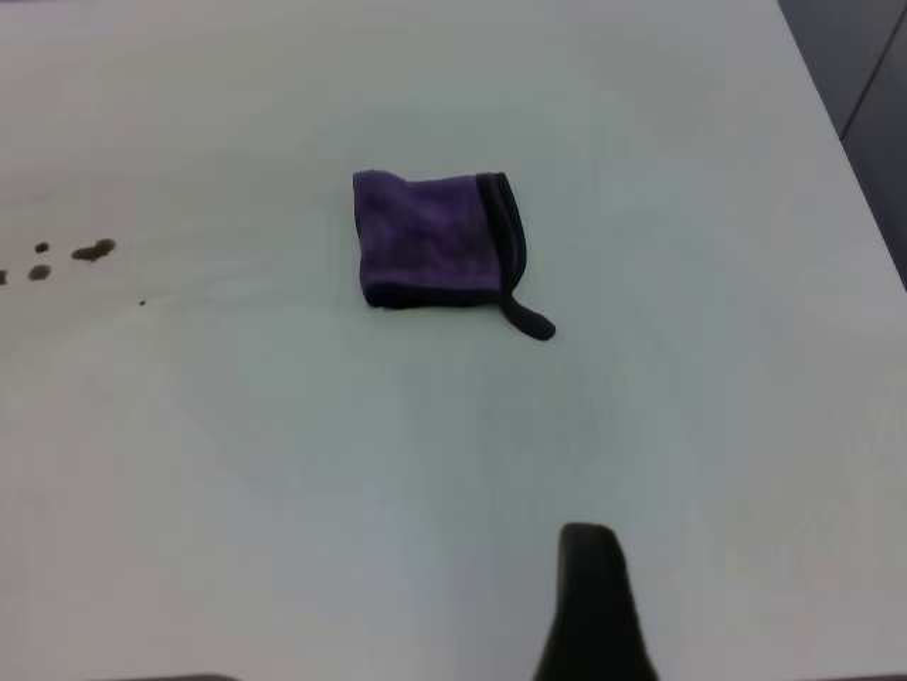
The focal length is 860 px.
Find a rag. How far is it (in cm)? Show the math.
Pixel: (434, 240)
Edge pixels: (361, 254), (526, 256)
Apparent span = √((526 − 361)² + (256 − 254)²) = 165 px
Actual span ≈ 11.3 cm
Depth = focal length × actual span ÷ apparent span = 860 × 11.3 ÷ 165 = 58.9 cm
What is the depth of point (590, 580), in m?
0.106
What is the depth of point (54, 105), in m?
0.690
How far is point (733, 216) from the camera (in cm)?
62.6
